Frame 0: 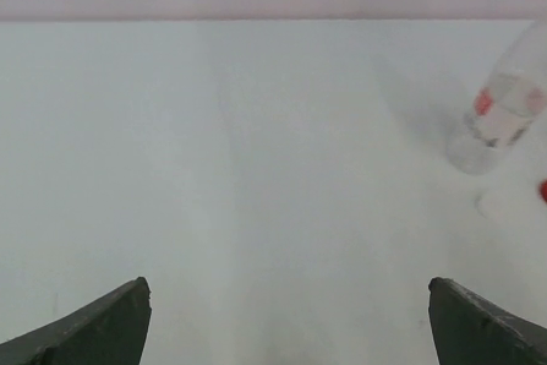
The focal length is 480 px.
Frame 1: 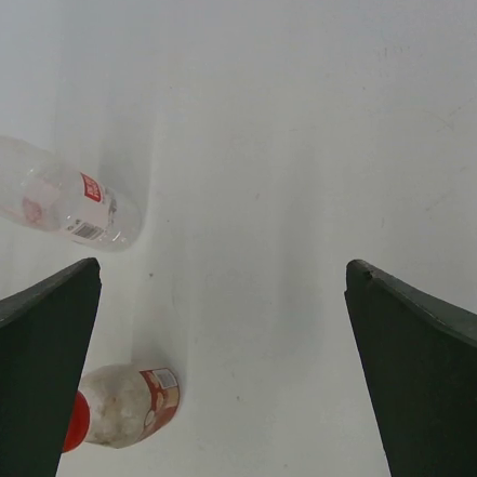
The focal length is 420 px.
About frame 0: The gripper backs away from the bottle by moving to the left.
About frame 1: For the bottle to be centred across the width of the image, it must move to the right.
